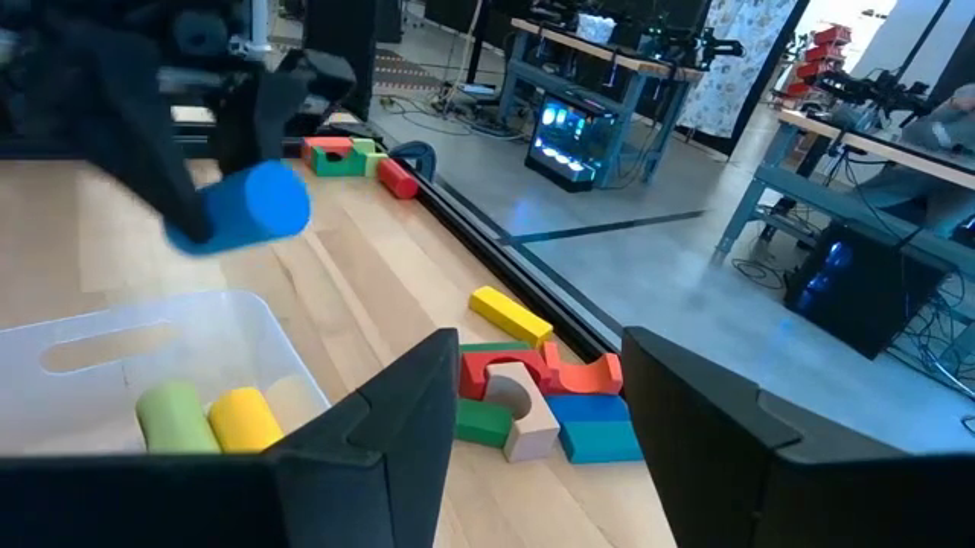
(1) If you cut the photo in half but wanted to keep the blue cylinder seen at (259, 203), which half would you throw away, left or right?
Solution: right
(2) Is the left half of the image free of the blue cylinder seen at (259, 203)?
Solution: no
